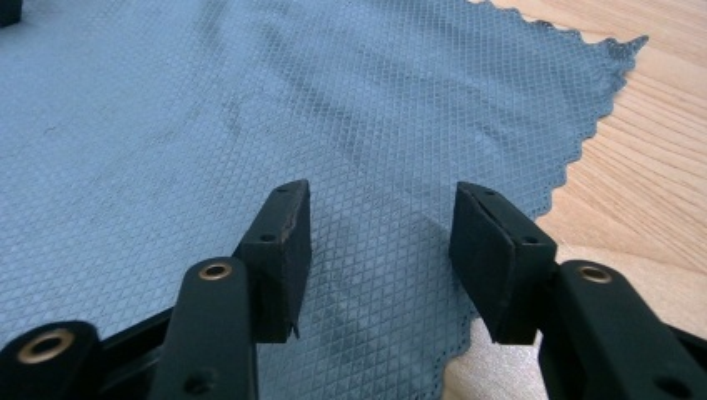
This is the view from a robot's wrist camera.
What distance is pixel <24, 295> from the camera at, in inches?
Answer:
~3.6 inches
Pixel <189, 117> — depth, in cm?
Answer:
~12.7 centimeters
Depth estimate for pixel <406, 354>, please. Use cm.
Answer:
~8.4 centimeters
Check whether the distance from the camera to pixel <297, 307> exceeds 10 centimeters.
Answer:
No
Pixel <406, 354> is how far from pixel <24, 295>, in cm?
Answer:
~9.7 centimeters
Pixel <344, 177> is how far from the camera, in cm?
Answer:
~12.2 centimeters
